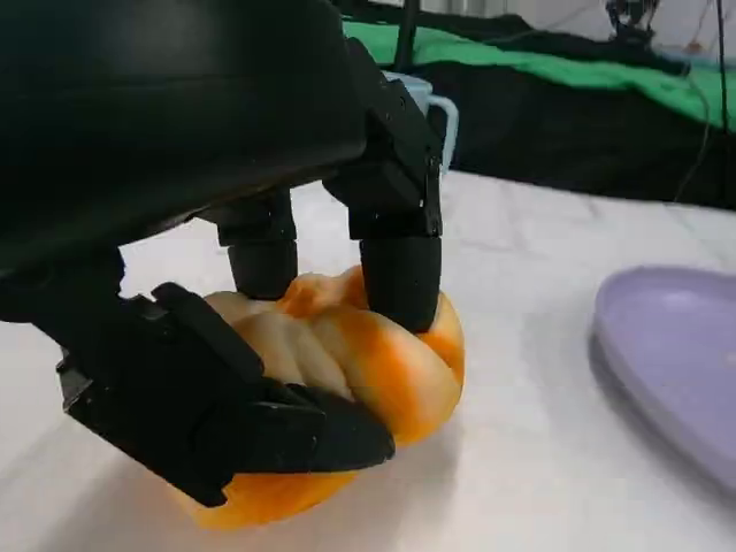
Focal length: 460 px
**Question:** Along the optical axis, what's the offset from the spot at x=556, y=533 to the spot at x=639, y=370? Round it.
**Answer:** About 7 centimetres further away.

**Question:** Along the optical axis, what's the offset from the spot at x=575, y=497 to the spot at x=676, y=153? Round it.
**Answer:** About 47 centimetres further away.

**Question:** Along the optical axis, what's the offset from the spot at x=29, y=521 to the spot at x=529, y=501? Round it.
**Answer:** About 3 centimetres further away.

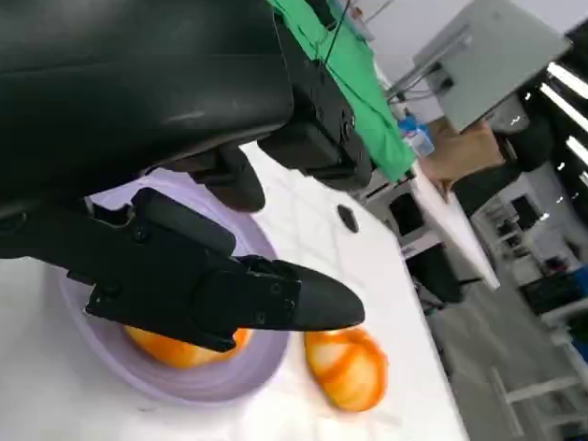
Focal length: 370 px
**Question:** Along the optical axis, what's the offset from the spot at x=336, y=250 to the spot at x=457, y=146? Round it.
**Answer:** About 60 centimetres further away.

**Question:** Along the optical axis, what's the offset from the spot at x=270, y=374 to the spot at x=447, y=150? Round it.
**Answer:** About 88 centimetres further away.

**Question:** Along the optical axis, what's the offset from the spot at x=507, y=364 to the spot at x=490, y=235? Round it.
**Answer:** About 181 centimetres further away.

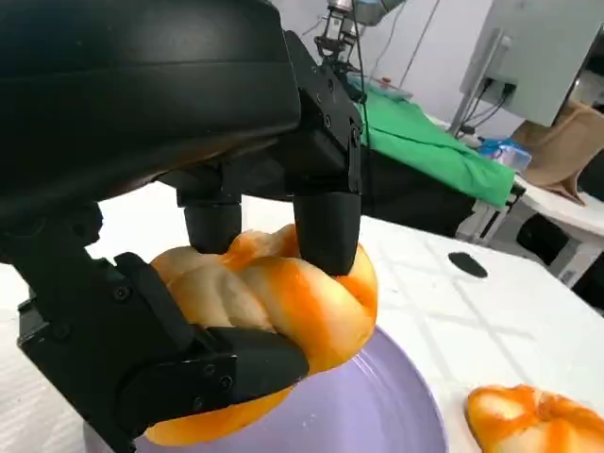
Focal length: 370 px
**Question:** Along the optical axis, what's the offset from the spot at x=165, y=230 to the spot at x=533, y=41? Round it.
**Answer:** About 69 centimetres further away.

**Question:** Along the optical axis, what's the offset from the spot at x=398, y=185 to the spot at x=524, y=25? Round it.
**Answer:** About 35 centimetres further away.

**Question:** Along the optical axis, what's the offset from the spot at x=529, y=41 to the spot at x=410, y=29? Round it.
**Answer:** About 77 centimetres further away.

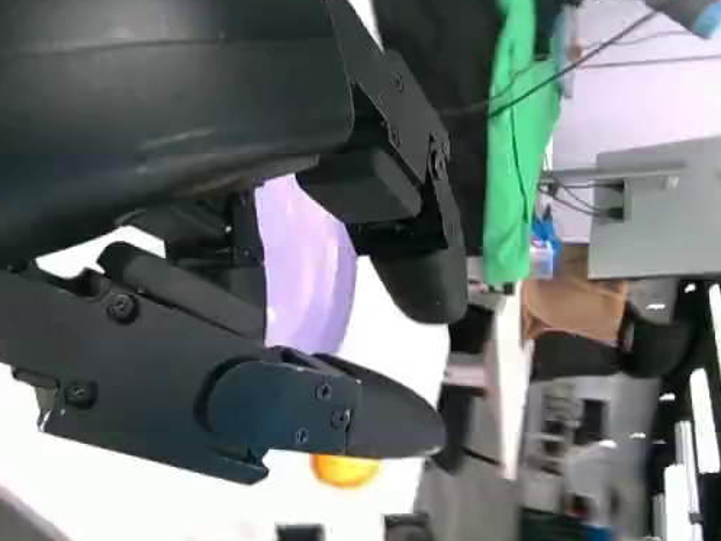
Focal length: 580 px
**Question:** Along the optical axis, what's the offset from the spot at x=486, y=170 to the spot at x=563, y=402? Round it.
**Answer:** About 442 centimetres further away.

**Question:** Along the optical axis, what's the offset from the spot at x=512, y=168 to the spot at x=670, y=26? Round it.
**Answer:** About 97 centimetres further away.

